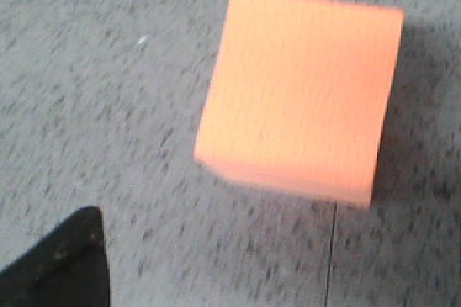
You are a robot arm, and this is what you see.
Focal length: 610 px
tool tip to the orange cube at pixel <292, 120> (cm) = 8.4
